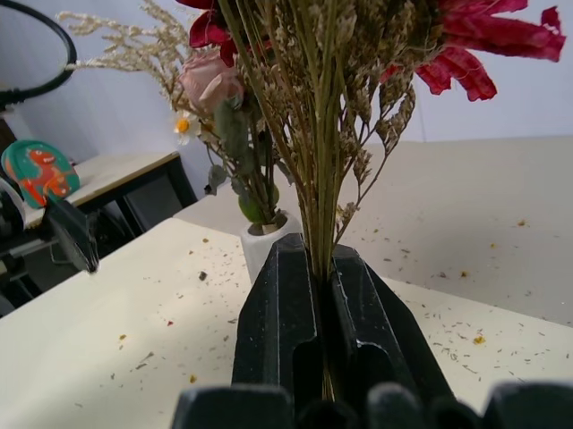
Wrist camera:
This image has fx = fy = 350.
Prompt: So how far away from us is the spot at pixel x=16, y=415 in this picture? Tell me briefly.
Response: 36.9 centimeters or so.

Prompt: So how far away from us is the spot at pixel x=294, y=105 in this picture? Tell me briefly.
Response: 7.8 centimeters or so.

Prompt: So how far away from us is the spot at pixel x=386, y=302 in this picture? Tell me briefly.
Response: 6.8 centimeters or so.

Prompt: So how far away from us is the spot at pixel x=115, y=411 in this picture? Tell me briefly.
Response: 33.2 centimeters or so.

